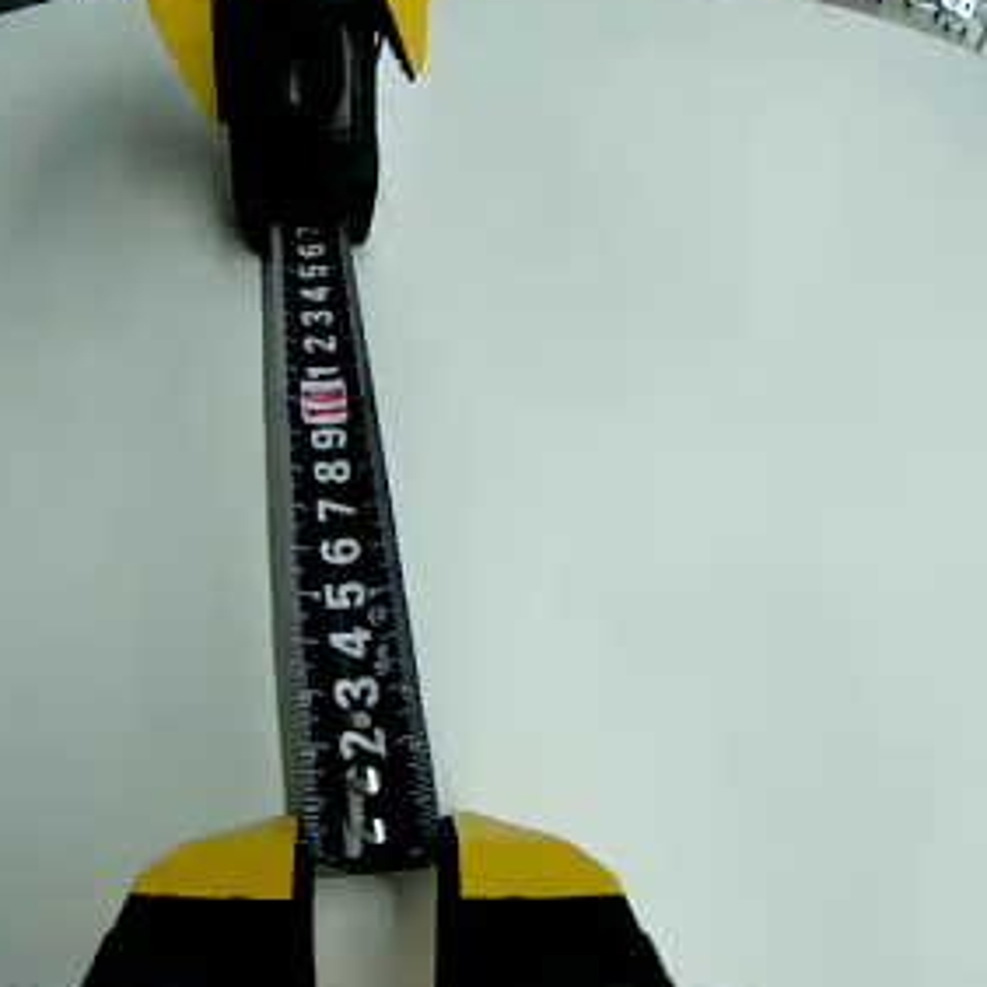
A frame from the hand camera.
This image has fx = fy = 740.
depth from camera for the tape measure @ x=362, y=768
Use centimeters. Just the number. 12.2
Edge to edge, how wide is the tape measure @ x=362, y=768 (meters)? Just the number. 0.024
